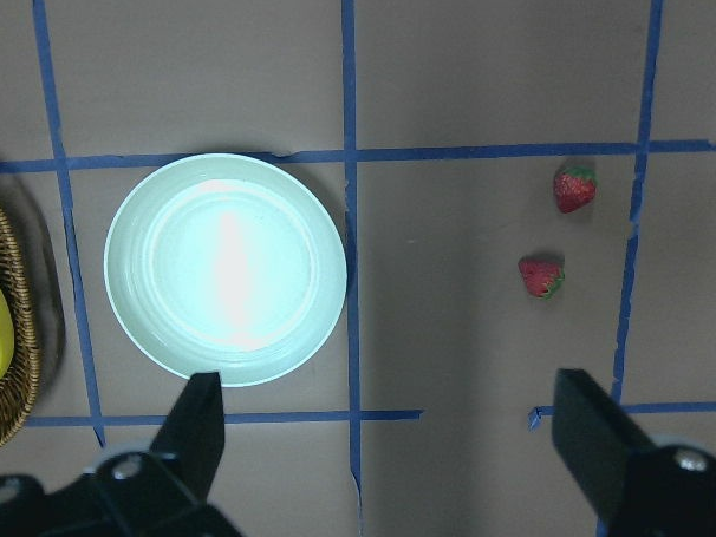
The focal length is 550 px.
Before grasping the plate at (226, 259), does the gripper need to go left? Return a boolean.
true

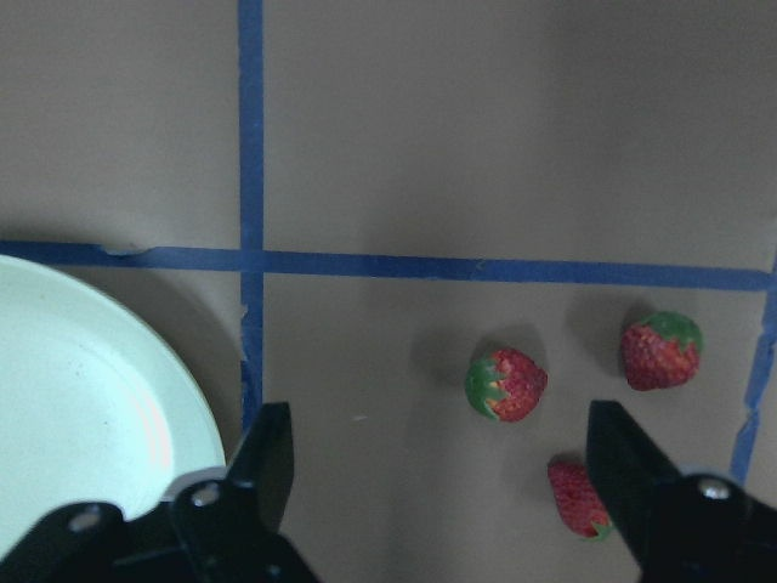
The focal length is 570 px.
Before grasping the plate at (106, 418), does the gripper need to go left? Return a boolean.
true

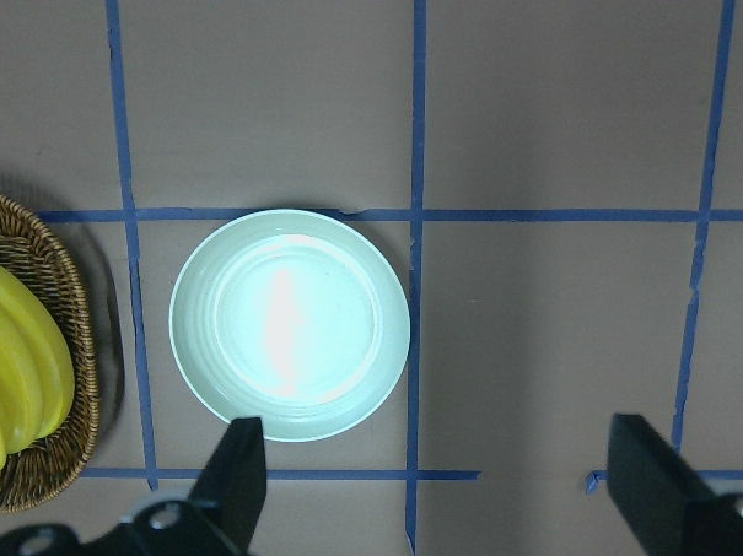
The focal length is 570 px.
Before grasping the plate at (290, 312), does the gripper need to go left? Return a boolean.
true

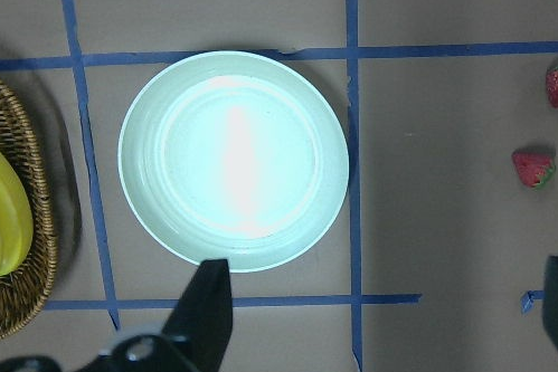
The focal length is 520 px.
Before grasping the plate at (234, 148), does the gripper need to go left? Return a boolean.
true

